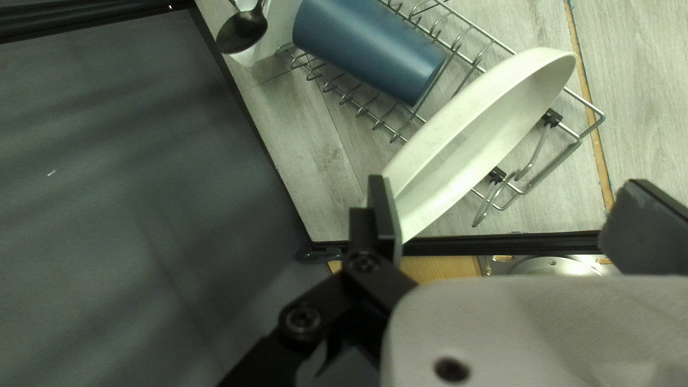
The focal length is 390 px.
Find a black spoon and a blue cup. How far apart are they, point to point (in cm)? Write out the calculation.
Black spoon: at (242, 31), depth ≈ 38.0 cm
Blue cup: at (349, 31), depth ≈ 39.3 cm
Offset in the image plane ≈ 10.6 cm
Depth offset = 39.3 - 38.0 = 1.3 cm
Total distance = √(offset in the image plane² + depth offset²) = √(10.6² + 1.3²) = 10.7 cm
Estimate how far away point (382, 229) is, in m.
0.113
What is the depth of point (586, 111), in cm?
39.4
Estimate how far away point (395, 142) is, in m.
0.529
